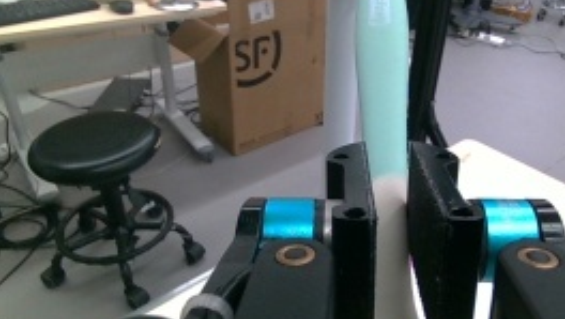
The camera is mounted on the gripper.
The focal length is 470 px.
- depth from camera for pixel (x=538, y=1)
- Somewhere near 4262 millimeters.
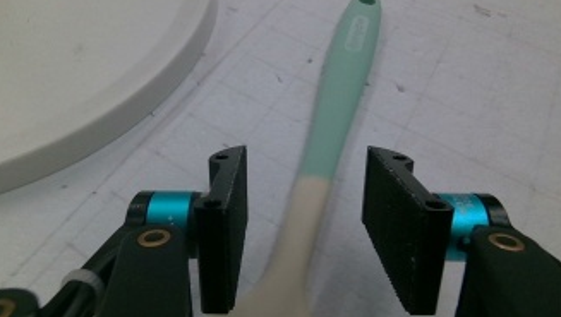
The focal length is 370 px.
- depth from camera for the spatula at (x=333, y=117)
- Somewhere near 141 millimeters.
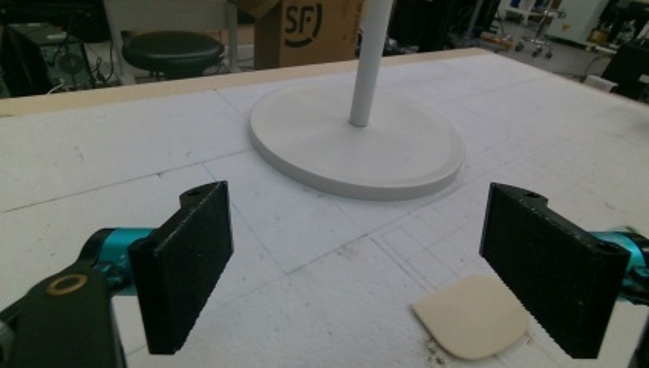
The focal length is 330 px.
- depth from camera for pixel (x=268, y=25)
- Somewhere near 1718 millimeters.
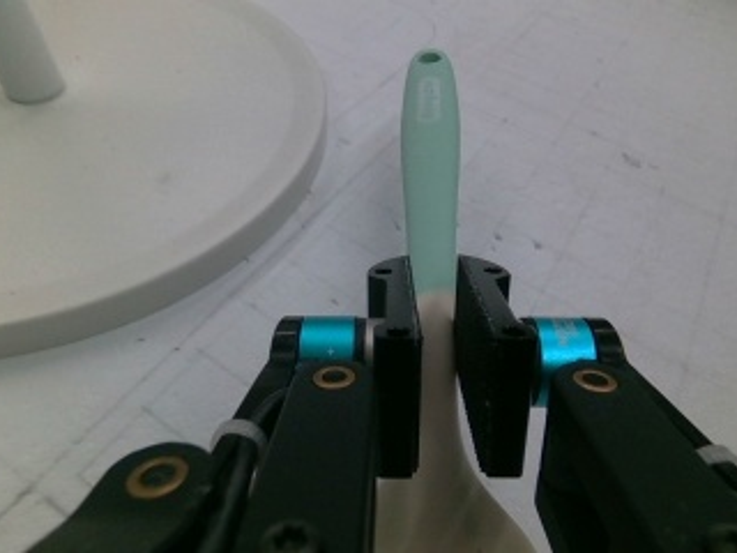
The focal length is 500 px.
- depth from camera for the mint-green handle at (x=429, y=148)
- Somewhere near 136 millimeters.
